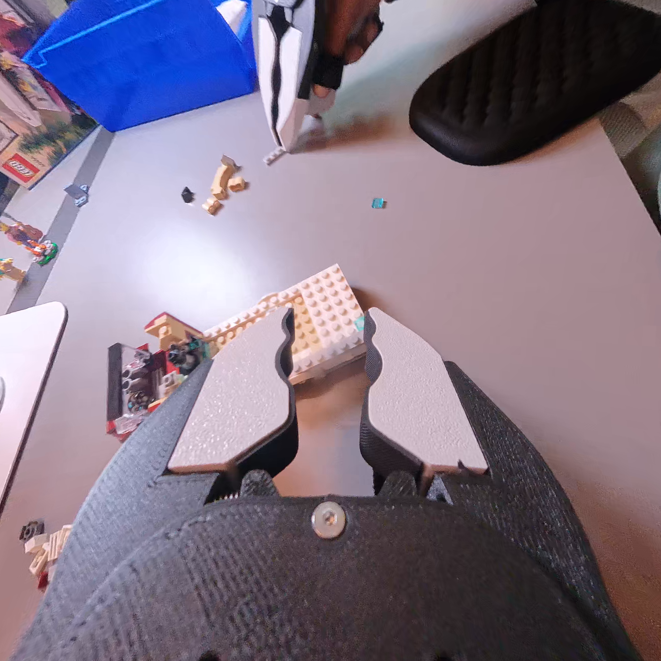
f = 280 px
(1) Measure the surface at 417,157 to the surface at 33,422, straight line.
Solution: about 417 mm
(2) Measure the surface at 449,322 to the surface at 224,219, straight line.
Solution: about 240 mm
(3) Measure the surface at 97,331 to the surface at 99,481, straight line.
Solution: about 283 mm
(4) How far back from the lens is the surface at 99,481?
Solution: about 59 mm
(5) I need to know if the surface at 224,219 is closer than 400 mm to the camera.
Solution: yep
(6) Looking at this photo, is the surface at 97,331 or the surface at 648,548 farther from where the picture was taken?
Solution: the surface at 97,331
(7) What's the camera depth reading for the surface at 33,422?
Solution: about 251 mm
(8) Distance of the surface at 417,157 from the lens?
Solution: about 244 mm
